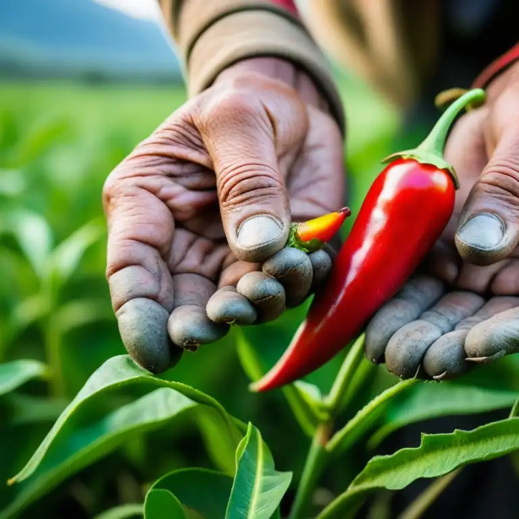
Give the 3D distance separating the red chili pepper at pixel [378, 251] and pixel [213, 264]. About 9.6 cm
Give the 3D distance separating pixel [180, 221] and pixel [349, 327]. About 11.7 cm
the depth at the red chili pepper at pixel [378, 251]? About 56.0 cm
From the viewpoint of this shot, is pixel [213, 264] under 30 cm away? No
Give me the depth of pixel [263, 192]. About 52.6 cm
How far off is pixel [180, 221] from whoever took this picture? About 57.7 cm
